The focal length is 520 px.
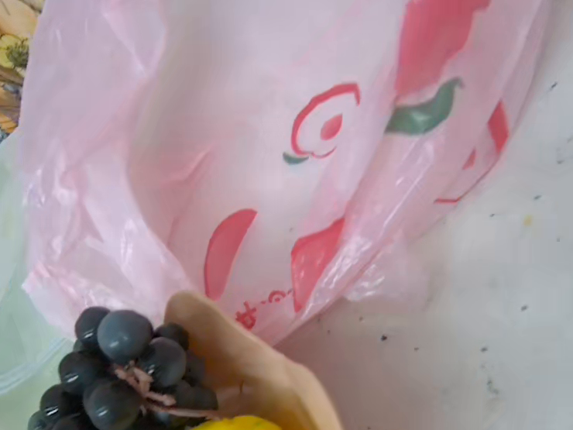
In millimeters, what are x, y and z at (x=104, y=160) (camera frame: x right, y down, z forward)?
(-104, -25, 322)

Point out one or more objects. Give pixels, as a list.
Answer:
- peach bowl [234, 358]

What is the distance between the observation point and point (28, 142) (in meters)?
0.34

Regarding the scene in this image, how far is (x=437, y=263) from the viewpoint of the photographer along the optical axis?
24.4 cm

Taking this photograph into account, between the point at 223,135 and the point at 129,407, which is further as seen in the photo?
the point at 223,135

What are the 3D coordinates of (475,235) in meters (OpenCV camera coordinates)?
(0.087, 0.011, 0.236)

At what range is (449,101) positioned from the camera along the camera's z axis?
20.2 centimetres

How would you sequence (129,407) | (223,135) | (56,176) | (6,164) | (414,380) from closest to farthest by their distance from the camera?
(129,407)
(414,380)
(56,176)
(223,135)
(6,164)

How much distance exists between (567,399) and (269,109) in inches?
9.95

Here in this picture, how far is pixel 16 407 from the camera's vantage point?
0.48 metres

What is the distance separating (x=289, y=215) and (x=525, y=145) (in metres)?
0.14

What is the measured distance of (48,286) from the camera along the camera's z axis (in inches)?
12.90

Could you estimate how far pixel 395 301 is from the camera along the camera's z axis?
251 mm

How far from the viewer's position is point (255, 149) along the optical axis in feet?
1.20

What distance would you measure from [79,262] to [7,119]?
435 millimetres

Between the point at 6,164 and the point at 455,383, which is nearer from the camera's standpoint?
the point at 455,383

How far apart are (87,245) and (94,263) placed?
0.01 metres

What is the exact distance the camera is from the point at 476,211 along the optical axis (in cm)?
24.0
